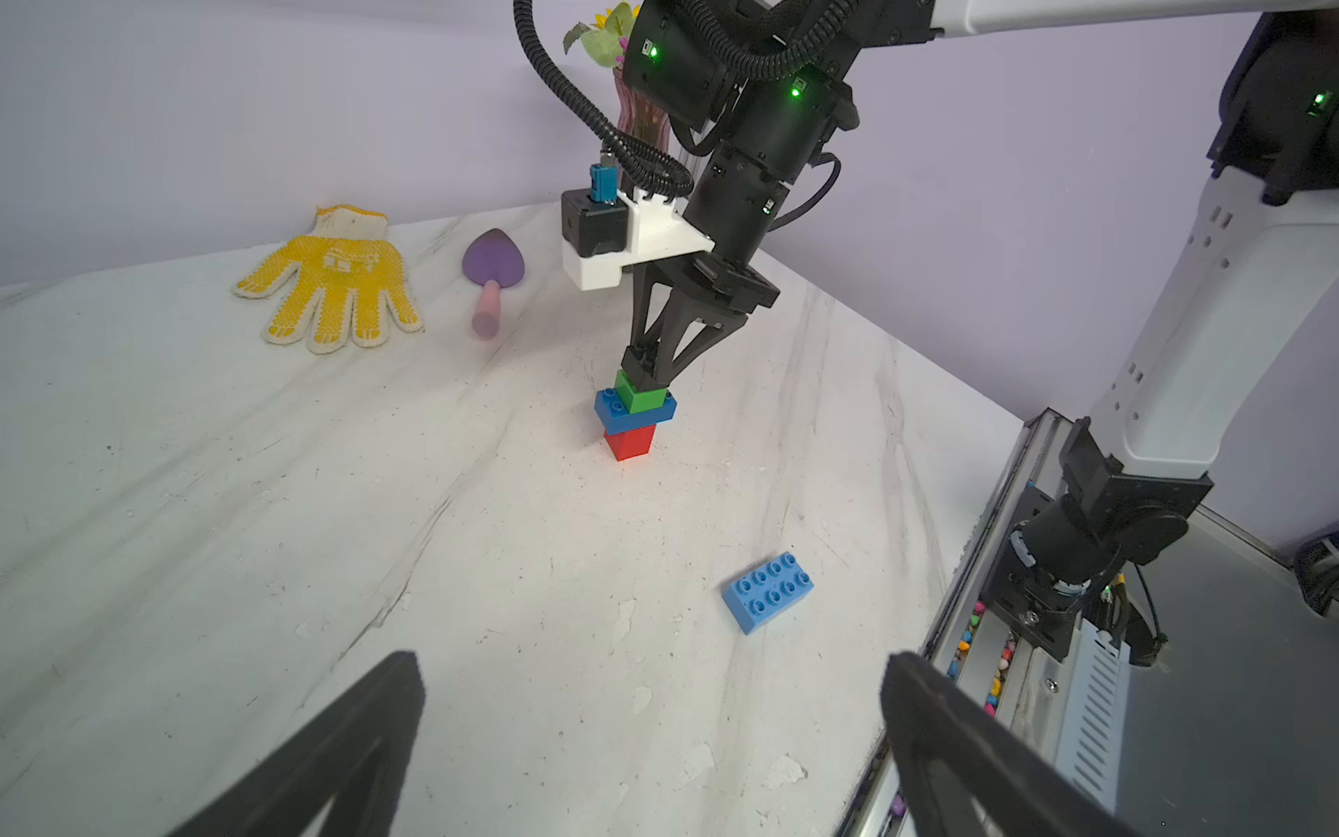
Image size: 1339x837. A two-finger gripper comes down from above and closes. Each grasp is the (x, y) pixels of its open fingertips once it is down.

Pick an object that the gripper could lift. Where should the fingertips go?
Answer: [[746, 564], [789, 629]]

